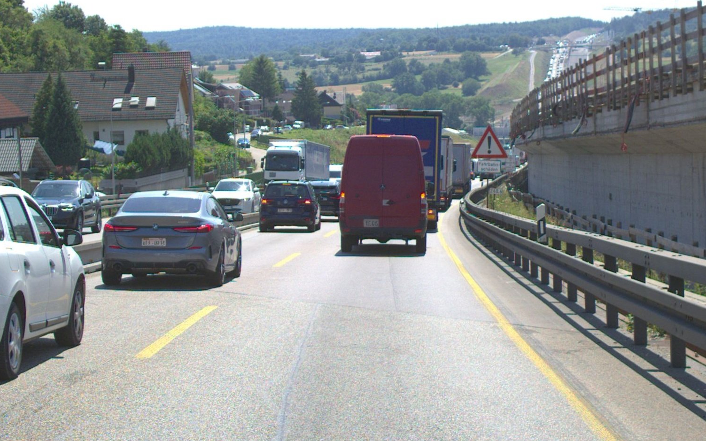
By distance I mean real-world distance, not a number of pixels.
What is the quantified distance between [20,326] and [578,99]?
44997 millimetres

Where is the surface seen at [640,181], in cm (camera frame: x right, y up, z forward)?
(873, 118, 4895)

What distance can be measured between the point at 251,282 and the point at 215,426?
14.8m

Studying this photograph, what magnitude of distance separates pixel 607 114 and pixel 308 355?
1355 inches

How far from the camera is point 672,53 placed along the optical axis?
34903 mm

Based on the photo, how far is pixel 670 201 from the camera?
4316cm

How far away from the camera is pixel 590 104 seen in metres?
52.3

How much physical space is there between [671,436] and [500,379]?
3.15m

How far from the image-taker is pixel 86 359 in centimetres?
1387

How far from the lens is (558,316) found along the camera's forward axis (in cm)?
1921

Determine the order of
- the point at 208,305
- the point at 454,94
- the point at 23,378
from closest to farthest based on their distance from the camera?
1. the point at 23,378
2. the point at 208,305
3. the point at 454,94

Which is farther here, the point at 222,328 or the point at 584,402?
the point at 222,328

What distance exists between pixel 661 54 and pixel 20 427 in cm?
2910

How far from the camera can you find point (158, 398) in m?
11.4

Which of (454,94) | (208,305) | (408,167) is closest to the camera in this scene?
(208,305)

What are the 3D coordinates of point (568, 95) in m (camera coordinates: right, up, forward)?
(7.96, 4.59, 59.48)

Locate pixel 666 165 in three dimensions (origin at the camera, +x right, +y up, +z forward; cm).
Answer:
(853, 148, 4381)

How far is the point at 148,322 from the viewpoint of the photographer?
57.5ft

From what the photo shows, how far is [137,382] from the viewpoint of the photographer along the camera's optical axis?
12.4 meters

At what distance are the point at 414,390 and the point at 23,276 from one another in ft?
10.1

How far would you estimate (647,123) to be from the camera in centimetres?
4015

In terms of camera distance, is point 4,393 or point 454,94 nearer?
point 4,393

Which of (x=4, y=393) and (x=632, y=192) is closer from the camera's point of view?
(x=4, y=393)
